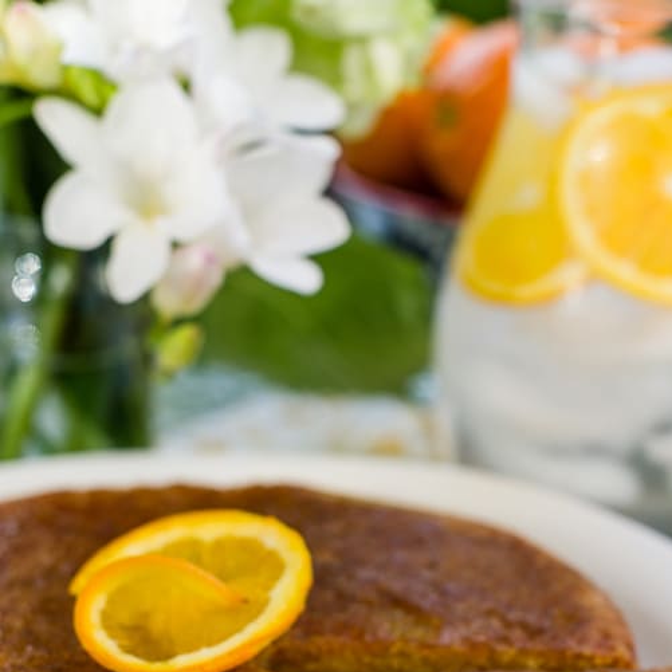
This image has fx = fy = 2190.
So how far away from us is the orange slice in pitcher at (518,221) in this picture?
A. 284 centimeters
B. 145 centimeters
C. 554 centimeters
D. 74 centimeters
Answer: D
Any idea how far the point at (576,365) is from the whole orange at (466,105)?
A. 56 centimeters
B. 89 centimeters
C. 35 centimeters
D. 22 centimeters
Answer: D
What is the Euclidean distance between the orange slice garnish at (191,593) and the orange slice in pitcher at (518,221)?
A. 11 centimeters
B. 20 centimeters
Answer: B
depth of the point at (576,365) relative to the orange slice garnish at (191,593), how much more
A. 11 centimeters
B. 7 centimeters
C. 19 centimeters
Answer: A
